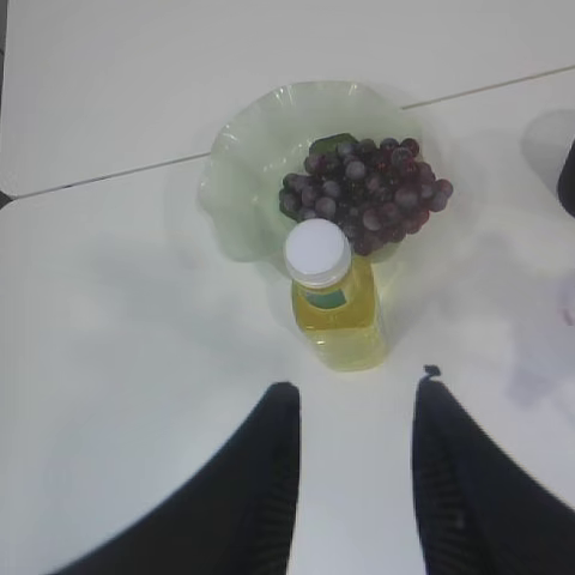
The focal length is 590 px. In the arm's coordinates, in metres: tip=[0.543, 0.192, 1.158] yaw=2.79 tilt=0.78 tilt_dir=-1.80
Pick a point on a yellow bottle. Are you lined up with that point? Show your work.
Yellow bottle: pixel (332, 300)
Going straight down, the gripper lands at: (406, 505)
Offset right in the image ≈ -0.041 m
Offset up in the image ≈ 0.121 m
Image right, in the arm's axes = (cos(yaw), sin(yaw)) = (cos(2.79), sin(2.79)) = (-0.939, 0.344)
Image up, in the arm's axes = (-sin(yaw), cos(yaw)) = (-0.344, -0.939)
Move = offset right * image right + offset up * image up = -0.041 * (-0.939, 0.344) + 0.121 * (-0.344, -0.939) = (-0.003, -0.128) m
Target = tip + move = (0.543, 0.192) + (-0.003, -0.128) = (0.540, 0.064) m
Length of the move = sqrt((-0.003)^2 + (-0.128)^2) = 0.128 m
Lined up (within 0.02 m)? 0.128 >= 0.02, so no
